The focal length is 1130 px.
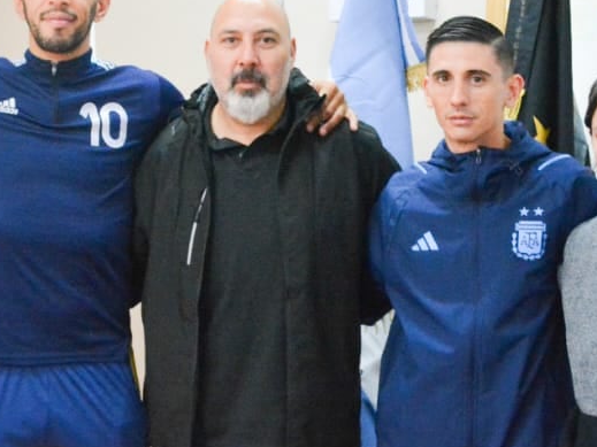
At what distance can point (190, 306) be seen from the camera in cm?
219

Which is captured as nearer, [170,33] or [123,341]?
[123,341]

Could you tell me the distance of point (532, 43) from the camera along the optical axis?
2747mm

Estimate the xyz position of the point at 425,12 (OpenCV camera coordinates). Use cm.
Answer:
(38, -64, 351)

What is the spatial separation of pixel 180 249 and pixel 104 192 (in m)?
0.24

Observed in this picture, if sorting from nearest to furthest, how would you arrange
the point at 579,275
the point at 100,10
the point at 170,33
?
the point at 579,275, the point at 100,10, the point at 170,33

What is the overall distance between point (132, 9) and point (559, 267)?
7.82 ft

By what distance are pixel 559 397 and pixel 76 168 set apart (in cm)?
104

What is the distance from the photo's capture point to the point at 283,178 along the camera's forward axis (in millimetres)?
2245

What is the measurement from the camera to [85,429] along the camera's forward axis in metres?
2.27

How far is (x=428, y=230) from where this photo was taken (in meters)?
2.16

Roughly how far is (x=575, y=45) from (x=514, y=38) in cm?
76

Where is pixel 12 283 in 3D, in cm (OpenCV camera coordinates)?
(-59, 12, 227)

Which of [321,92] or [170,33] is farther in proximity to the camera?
[170,33]

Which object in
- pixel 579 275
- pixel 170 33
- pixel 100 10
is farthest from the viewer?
pixel 170 33

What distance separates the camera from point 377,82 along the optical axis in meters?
2.88

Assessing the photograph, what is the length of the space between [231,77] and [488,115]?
0.49m

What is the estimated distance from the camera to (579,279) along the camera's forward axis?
203 centimetres

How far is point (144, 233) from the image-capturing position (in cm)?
235

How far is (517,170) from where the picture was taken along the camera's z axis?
215cm

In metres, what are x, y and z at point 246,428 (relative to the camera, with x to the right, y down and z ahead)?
(-0.10, 0.39, 2.18)

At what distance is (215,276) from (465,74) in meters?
0.60

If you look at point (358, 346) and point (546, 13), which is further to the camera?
point (546, 13)
